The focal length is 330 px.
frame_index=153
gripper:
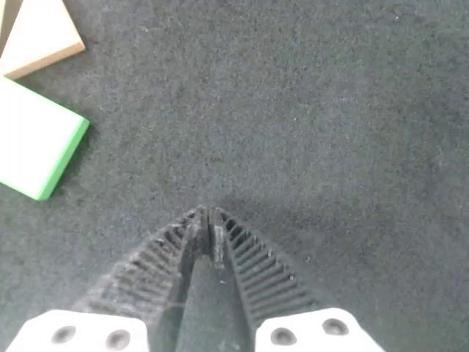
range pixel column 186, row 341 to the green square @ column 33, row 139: 100 mm
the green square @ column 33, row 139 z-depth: 128 mm
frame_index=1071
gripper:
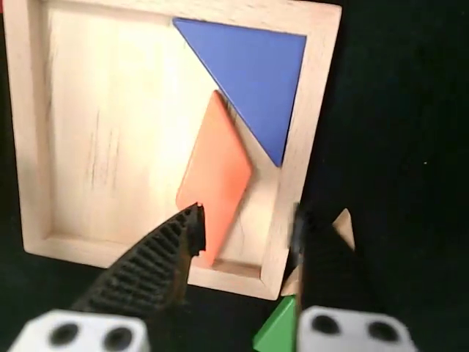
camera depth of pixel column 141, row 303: 84 mm
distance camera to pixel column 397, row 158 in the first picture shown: 152 mm
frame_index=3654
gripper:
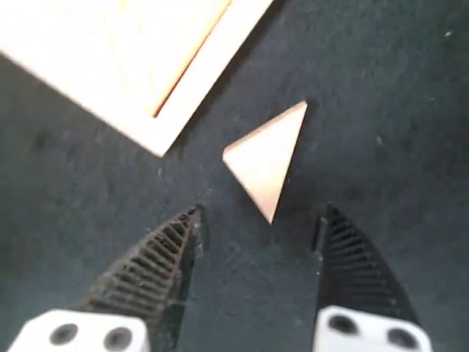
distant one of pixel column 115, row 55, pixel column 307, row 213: Pixel column 307, row 213
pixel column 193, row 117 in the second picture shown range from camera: 151 mm
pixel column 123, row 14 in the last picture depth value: 115 mm
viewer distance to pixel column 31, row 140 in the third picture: 139 mm
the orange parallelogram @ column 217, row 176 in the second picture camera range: 151 mm
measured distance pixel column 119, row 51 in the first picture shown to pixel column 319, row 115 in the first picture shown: 93 mm
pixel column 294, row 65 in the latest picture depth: 126 mm
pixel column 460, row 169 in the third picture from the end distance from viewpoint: 153 mm
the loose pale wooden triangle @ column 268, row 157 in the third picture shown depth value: 136 mm
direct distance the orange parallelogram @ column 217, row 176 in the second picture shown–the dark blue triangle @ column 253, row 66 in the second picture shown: 50 mm
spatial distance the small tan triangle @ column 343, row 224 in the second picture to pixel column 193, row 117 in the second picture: 84 mm
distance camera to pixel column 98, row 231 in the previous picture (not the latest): 174 mm
